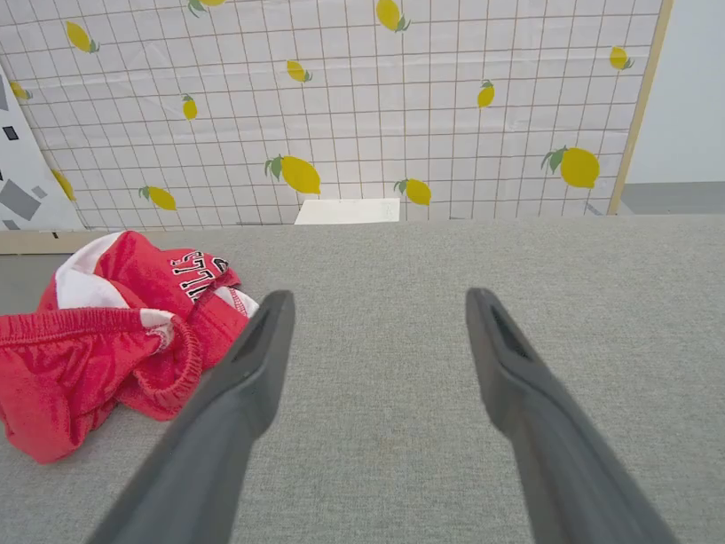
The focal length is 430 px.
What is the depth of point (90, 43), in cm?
82.4
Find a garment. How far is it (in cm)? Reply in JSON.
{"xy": [135, 325], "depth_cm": 26.8}
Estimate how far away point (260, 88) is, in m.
0.855
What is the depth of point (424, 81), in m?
0.826
